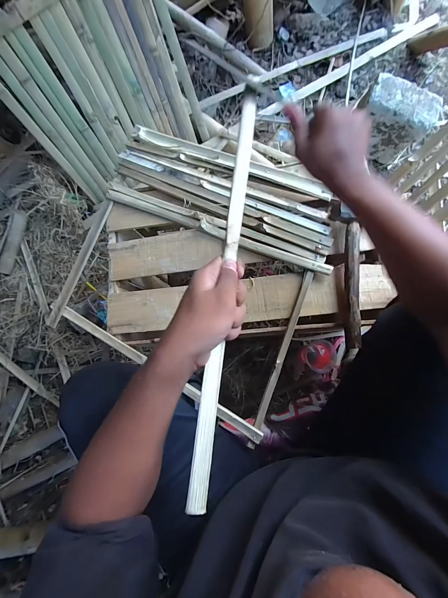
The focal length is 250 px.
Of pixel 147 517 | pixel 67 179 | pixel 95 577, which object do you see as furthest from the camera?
pixel 67 179

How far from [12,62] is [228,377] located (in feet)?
3.306

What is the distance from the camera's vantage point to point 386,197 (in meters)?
0.331

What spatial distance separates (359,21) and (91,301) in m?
1.351

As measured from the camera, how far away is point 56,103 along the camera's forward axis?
0.702 metres

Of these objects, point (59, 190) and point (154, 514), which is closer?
point (154, 514)

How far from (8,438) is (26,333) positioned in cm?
34.3

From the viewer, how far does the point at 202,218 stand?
1.767 ft

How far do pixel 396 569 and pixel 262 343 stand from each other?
64.7cm

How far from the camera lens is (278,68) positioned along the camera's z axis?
891 millimetres

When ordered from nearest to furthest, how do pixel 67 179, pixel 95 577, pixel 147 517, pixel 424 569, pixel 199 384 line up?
1. pixel 424 569
2. pixel 95 577
3. pixel 147 517
4. pixel 199 384
5. pixel 67 179

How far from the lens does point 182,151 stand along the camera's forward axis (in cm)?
57.3

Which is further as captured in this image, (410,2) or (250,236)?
(410,2)

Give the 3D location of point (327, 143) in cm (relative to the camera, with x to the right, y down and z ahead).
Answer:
(14.0, -21.0, 33.8)

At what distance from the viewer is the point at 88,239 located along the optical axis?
578 millimetres

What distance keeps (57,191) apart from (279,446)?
3.383 feet

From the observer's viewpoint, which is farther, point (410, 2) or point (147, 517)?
point (410, 2)

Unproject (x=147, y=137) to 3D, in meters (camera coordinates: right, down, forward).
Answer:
(-0.184, -0.386, 0.599)

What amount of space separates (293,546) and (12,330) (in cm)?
107.8

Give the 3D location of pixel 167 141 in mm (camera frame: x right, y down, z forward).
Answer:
(-135, -373, 593)

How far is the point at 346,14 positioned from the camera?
896mm

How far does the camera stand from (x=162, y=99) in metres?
0.753

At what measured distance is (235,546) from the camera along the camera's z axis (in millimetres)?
243
